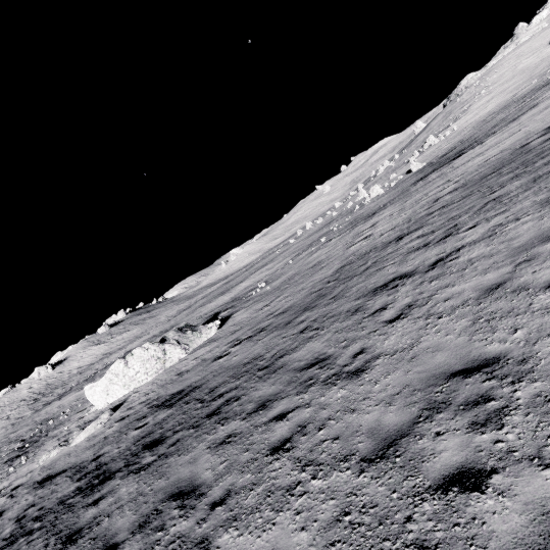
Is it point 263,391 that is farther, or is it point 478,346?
point 263,391

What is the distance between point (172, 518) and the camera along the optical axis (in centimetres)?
596

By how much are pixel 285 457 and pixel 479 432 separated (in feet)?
10.2

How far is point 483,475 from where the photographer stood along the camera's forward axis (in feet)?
11.8

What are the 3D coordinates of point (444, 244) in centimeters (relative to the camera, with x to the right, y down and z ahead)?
(543, -99, 1079)

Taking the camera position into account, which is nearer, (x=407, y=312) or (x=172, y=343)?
(x=407, y=312)

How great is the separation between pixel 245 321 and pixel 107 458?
35.5 ft

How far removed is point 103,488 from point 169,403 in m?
4.27

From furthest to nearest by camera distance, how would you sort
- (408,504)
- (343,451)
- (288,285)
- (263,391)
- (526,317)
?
(288,285) > (263,391) > (526,317) > (343,451) > (408,504)

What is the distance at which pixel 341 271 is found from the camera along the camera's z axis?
16.3m

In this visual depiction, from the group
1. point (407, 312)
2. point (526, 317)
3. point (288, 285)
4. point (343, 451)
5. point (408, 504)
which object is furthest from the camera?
point (288, 285)

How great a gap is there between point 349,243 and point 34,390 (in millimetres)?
72526

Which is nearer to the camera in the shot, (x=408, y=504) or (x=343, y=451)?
(x=408, y=504)

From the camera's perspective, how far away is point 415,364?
6.08 m

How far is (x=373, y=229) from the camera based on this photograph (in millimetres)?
21664

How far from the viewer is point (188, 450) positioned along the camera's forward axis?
27.1ft

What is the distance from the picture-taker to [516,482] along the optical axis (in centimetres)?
336

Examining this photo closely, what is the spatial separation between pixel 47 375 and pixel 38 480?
70.3m

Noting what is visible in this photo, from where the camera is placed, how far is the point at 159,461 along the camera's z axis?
28.3 ft

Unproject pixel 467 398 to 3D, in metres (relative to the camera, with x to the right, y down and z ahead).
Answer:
(2.64, 1.70, 4.68)

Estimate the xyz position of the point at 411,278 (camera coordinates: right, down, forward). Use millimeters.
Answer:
(4045, 89, 9949)

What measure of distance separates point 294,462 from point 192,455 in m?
3.53

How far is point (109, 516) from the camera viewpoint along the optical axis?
24.3 ft
